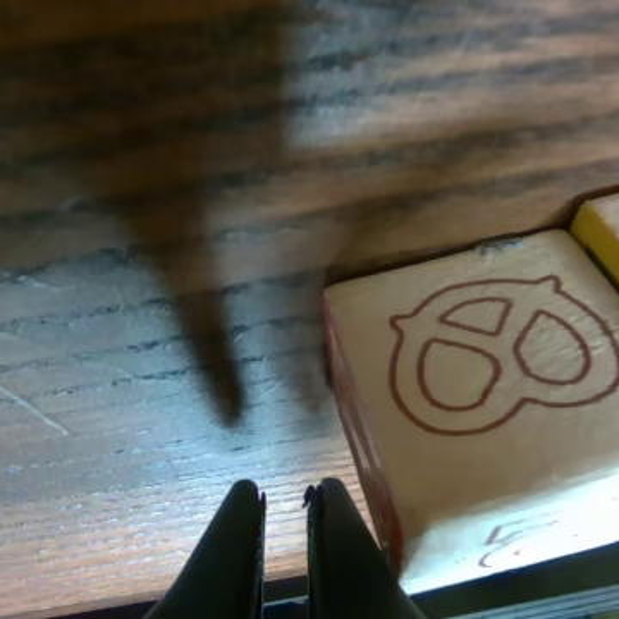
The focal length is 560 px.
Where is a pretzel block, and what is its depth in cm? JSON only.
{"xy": [537, 439], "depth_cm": 5.3}
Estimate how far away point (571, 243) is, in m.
0.064
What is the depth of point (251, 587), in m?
0.070
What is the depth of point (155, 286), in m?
0.063
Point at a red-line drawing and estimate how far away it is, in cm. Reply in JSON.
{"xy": [537, 306], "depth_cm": 6.1}
